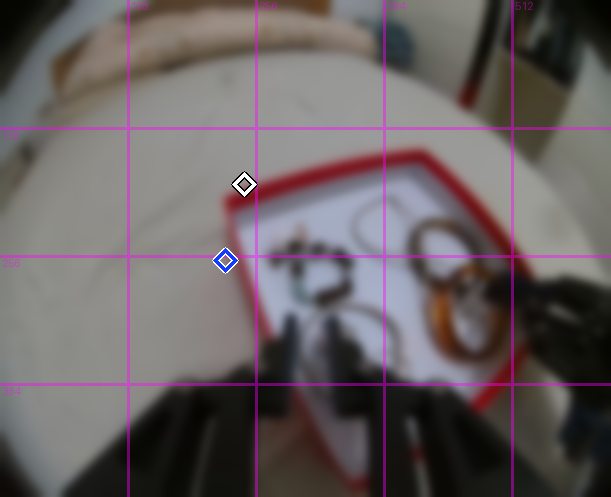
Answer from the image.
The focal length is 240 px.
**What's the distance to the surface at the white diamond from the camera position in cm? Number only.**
22.0

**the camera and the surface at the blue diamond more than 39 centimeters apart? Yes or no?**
No

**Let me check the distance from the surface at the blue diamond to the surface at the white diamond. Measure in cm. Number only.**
8.9

